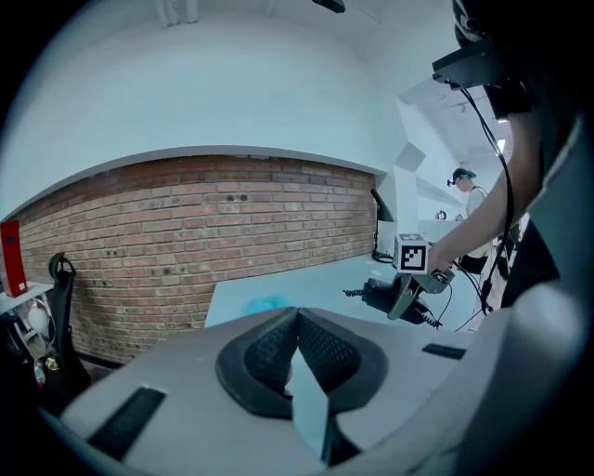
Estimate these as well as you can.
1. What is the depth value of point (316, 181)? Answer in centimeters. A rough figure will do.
85
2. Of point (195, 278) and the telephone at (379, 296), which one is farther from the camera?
point (195, 278)
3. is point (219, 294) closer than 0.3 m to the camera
No
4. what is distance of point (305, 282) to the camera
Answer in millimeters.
669
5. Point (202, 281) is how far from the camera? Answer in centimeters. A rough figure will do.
64
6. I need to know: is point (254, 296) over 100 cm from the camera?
No
